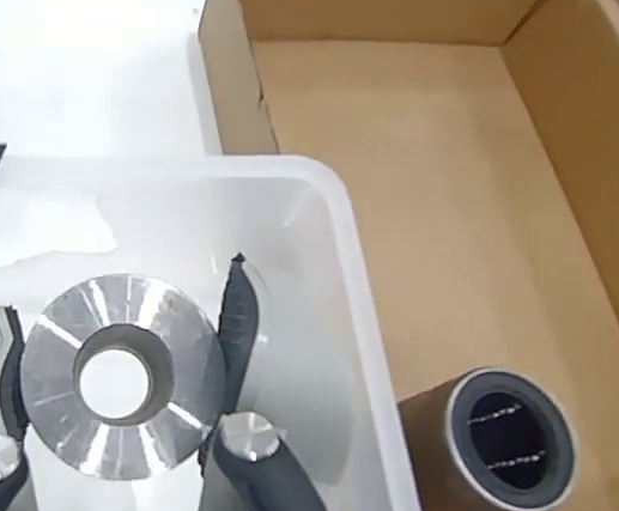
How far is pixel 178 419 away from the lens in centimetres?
10.5

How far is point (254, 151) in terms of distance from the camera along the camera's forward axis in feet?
0.87

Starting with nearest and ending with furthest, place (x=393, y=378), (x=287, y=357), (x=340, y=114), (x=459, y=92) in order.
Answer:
(x=287, y=357) < (x=393, y=378) < (x=340, y=114) < (x=459, y=92)

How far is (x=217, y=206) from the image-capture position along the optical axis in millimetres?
207

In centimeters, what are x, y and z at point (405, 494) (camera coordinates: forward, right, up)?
(16.5, 2.6, -6.6)

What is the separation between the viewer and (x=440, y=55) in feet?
1.32

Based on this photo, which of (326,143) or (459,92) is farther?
(459,92)

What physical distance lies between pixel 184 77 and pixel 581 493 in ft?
0.96

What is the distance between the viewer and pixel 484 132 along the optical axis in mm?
384

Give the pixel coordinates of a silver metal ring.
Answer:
(171, 420)

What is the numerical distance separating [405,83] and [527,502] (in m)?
0.26

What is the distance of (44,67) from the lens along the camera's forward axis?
0.988ft

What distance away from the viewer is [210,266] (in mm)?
249

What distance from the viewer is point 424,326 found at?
1.007 ft

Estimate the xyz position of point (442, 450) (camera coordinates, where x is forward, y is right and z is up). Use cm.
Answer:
(20.6, 4.4, -6.6)

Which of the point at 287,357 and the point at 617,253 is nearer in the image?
the point at 287,357

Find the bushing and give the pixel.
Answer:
[491, 443]

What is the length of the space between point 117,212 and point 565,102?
0.29m

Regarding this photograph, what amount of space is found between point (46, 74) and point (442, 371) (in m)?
0.26
